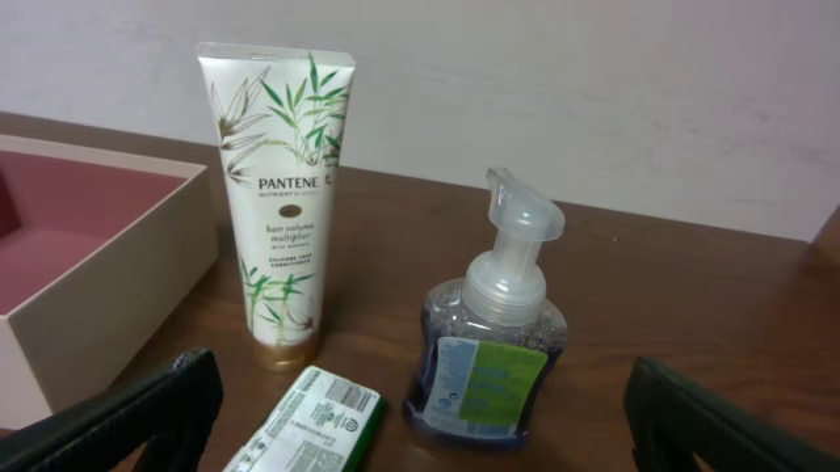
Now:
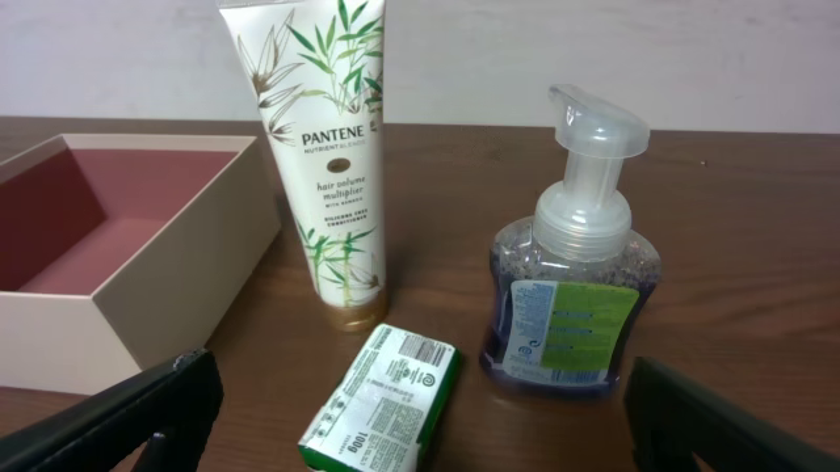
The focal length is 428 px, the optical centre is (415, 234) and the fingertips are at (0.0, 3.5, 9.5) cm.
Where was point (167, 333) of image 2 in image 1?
[82, 362]
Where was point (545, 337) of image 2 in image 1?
[464, 391]
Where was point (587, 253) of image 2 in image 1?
[506, 318]
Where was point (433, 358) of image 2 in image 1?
[358, 404]
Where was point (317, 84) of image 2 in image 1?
[280, 136]
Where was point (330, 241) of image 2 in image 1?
[270, 281]
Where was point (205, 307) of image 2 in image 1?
[127, 335]
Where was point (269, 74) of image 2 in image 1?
[236, 120]
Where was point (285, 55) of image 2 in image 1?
[254, 106]
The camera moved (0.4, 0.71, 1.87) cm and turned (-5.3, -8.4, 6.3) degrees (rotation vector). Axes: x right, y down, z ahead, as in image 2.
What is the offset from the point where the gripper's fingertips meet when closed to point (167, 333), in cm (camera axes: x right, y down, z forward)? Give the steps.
Same point in image 1: (82, 362)
Lens distortion: small
Without the rotation = (82, 362) rotated by (5.3, 8.4, -6.3) degrees = (191, 339)
Disparity in x = 191 - 167 = 24 px
Pixels from centre = 191 - 415 = -224 px
Depth = (focal length × move right - pixels from centre × move ahead) / disparity = (428 × 0.4 - (-224) × 1.87) / 24 = (171.2 - (-418.88)) / 24 = 590.08 / 24 = 24.6 cm
Right of the camera ≈ -14.5 cm
Down from the camera ≈ 5.8 cm
From the fingertips = (right, down, depth) - fingertips = (-14.5, 5.8, 24.6) - (0.0, 3.5, 9.5) = (-14.5, 2.3, 15.1) cm
Between the fingers? no
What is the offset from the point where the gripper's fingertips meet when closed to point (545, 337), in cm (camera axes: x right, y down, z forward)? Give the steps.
Same point in image 1: (464, 391)
Lens distortion: small
Without the rotation = (464, 391) rotated by (5.3, 8.4, -6.3) degrees = (542, 342)
Disparity in y = 342 - 337 = 5 px, too small to triangulate
Depth ≈ 21.7 cm
Right of the camera = (x - centre x) × depth / focal length = (545 - 415) × 21.7 / 428 = 6.6 cm
Down from the camera = (y - centre y) × depth / focal length = (337 - 234) × 21.7 / 428 = 5.2 cm
From the fingertips = (right, down, depth) - fingertips = (6.6, 5.2, 21.7) - (0.0, 3.5, 9.5) = (6.6, 1.7, 12.2) cm
Between the fingers? no
